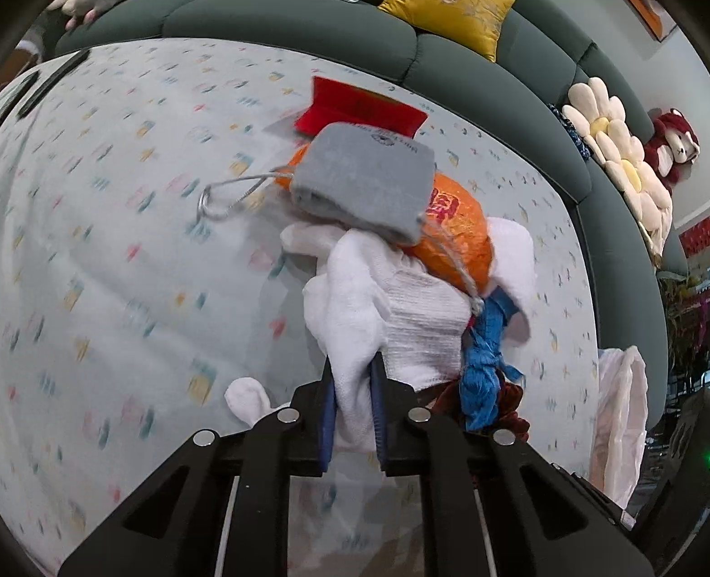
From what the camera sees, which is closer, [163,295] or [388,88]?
[163,295]

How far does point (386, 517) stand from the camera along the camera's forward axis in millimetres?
116

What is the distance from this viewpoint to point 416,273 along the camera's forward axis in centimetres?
13.6

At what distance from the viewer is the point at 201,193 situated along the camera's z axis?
14.6cm

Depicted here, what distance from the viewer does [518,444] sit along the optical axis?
6.0cm

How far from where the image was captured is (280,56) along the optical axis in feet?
0.741

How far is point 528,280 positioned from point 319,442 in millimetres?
159

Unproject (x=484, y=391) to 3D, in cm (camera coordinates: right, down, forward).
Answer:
(6.7, 5.3, 12.6)

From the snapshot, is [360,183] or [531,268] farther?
[531,268]

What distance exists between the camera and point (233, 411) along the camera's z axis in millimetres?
114

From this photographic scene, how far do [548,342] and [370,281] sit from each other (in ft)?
0.621

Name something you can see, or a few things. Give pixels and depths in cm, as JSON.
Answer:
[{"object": "white cloth", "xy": [397, 322], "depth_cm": 12.8}]

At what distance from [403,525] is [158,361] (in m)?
0.161

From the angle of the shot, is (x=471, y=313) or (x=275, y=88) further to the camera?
(x=275, y=88)

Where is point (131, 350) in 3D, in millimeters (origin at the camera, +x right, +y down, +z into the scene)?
(-113, 31, 105)

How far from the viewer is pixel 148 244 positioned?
0.125m

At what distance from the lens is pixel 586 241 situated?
0.616 meters
